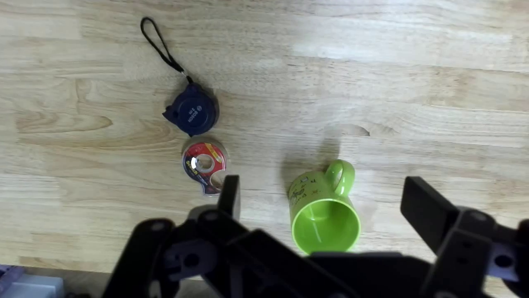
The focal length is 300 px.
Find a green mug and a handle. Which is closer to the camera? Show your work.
Green mug: at (324, 216), depth ~ 46.6 cm
Handle: at (339, 166), depth ~ 39.6 cm
Depths: 39.6 < 46.6
Answer: handle
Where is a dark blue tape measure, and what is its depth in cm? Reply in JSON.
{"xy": [191, 113], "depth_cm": 39.8}
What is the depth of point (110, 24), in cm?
40.1
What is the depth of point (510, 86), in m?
0.407
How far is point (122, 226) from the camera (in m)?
0.493
